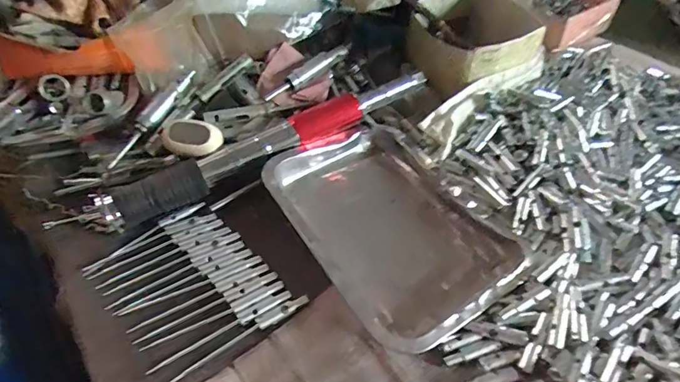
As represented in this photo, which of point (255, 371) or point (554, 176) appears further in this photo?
point (554, 176)

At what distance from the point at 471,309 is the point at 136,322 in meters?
0.289

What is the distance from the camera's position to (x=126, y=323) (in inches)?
14.95

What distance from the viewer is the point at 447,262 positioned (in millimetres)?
434

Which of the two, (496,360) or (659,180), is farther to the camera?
(659,180)

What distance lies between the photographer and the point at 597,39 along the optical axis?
27.73 inches

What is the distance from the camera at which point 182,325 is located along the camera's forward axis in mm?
378

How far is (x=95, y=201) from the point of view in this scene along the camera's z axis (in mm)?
437

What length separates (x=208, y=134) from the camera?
46.5 cm

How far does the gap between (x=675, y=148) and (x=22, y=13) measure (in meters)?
0.746

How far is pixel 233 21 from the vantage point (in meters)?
0.531

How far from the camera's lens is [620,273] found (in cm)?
41.0

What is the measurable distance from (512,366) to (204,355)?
0.255 metres

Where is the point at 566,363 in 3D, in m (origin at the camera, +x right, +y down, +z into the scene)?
(0.183, 0.139, 0.353)

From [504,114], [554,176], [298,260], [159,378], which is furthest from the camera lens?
[504,114]

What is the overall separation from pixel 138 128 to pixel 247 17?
0.188 meters

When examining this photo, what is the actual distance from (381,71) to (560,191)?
0.308 metres

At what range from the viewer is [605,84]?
60.4 cm

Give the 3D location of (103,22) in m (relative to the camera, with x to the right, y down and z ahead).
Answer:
(-0.252, -0.179, 0.465)

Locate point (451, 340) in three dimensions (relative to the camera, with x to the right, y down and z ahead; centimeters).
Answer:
(9.5, 12.7, 37.1)

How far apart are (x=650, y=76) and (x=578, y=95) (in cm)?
14.2

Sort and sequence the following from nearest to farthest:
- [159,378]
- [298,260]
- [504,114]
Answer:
[159,378] → [298,260] → [504,114]

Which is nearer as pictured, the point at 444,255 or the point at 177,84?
the point at 444,255
